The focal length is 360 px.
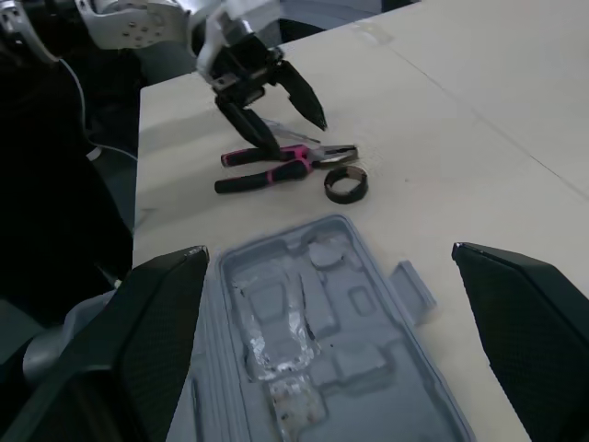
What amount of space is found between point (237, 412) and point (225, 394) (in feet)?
0.05

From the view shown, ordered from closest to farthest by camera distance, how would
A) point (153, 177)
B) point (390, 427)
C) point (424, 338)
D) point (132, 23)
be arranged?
point (390, 427) → point (424, 338) → point (132, 23) → point (153, 177)

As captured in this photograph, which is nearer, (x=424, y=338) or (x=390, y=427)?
(x=390, y=427)

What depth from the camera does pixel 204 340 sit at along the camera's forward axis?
263mm

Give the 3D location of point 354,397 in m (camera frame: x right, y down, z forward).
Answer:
(0.035, 0.107, 0.218)

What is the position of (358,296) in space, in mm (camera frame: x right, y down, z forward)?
(45, 54, 265)

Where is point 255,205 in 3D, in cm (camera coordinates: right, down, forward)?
(-4.2, -1.6, 37.0)

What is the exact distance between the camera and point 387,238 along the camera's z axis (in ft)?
1.00

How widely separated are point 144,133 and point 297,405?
0.45 metres

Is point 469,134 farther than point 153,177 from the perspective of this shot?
No

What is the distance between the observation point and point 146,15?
1.023ft

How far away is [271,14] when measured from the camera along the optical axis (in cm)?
30.0

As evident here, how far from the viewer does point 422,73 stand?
0.49 meters

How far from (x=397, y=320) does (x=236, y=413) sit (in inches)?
4.65

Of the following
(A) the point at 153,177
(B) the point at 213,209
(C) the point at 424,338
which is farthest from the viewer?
(A) the point at 153,177

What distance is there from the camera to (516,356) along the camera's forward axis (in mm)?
74

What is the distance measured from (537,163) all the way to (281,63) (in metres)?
0.26

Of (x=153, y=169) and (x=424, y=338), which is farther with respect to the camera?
(x=153, y=169)

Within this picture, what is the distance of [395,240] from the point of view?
0.30 meters

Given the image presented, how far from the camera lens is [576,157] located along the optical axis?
13.04 inches

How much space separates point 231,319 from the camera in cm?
27.2

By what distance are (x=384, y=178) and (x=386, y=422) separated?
8.80 inches

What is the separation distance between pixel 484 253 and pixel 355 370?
16.7cm
